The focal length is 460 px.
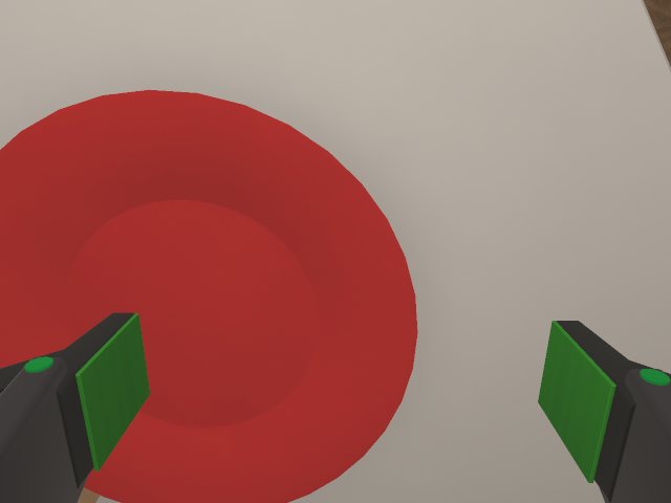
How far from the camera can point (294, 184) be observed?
0.627ft

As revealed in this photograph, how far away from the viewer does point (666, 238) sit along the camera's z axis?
0.689 ft

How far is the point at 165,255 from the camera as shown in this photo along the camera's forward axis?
0.690 feet

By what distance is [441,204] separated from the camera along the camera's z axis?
0.676 feet

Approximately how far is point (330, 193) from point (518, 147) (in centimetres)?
8.4

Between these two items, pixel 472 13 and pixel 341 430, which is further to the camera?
pixel 341 430

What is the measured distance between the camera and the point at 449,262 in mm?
215

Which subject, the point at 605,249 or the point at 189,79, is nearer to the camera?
the point at 189,79

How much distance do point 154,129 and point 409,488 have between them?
0.742 feet

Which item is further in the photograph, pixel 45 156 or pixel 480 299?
pixel 480 299

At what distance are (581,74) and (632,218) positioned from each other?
0.227 ft

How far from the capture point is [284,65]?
0.19 meters

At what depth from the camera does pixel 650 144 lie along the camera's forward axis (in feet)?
0.65

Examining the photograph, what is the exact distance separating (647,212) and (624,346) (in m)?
0.07

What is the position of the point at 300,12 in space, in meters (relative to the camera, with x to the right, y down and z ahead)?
(-0.014, -0.095, 0.182)

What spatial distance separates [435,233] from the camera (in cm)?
21.0

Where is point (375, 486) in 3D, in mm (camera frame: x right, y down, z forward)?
(23, 131, 256)
